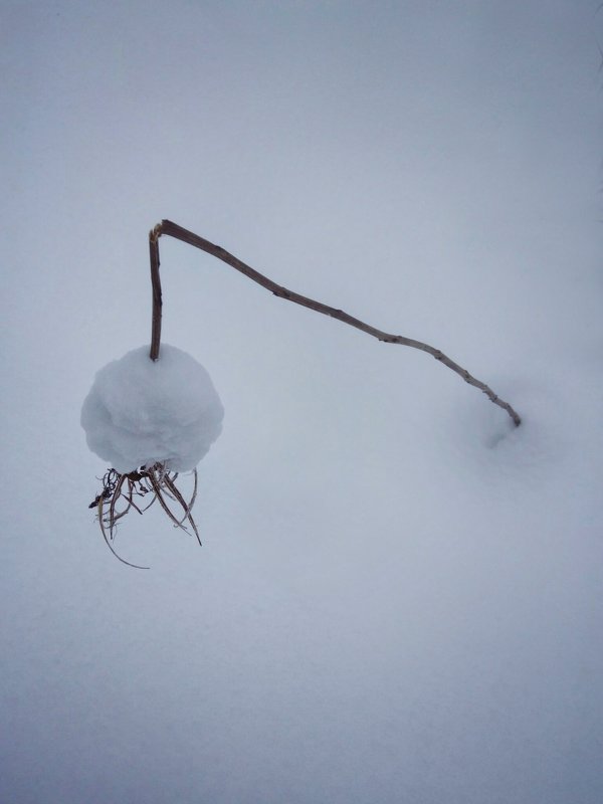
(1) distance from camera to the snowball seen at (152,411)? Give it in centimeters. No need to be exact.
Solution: 31 centimeters.
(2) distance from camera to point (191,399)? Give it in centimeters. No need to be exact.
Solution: 31 centimeters.
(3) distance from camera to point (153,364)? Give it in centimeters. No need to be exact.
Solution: 30 centimeters.
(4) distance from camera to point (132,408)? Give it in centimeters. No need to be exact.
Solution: 30 centimeters.
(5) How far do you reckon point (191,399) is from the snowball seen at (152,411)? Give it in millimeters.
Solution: 24 millimeters.
